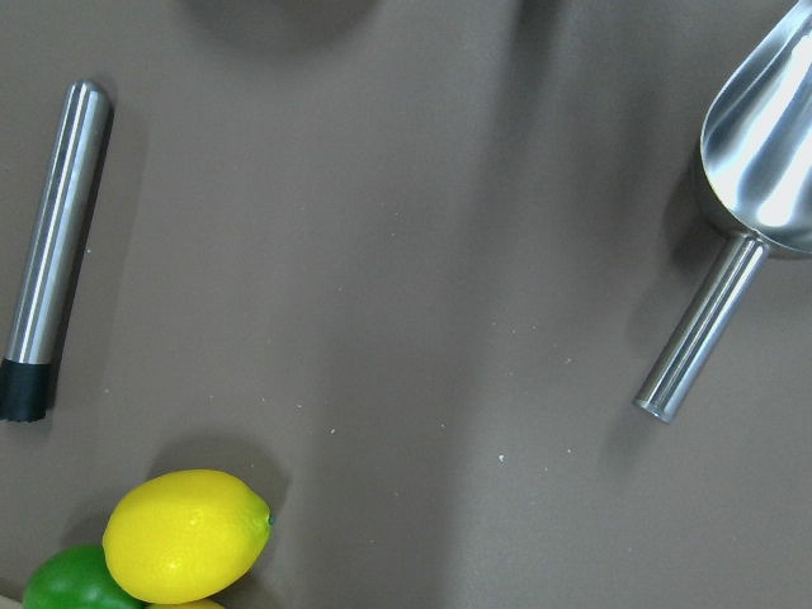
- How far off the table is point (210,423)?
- about 0.0 centimetres
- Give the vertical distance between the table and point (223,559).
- about 5.0 centimetres
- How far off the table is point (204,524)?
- about 5.3 centimetres
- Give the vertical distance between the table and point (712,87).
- about 0.0 centimetres
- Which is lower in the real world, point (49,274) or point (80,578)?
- point (49,274)
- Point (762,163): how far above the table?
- about 2.5 centimetres
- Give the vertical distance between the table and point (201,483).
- about 4.1 centimetres
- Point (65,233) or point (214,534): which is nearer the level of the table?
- point (65,233)
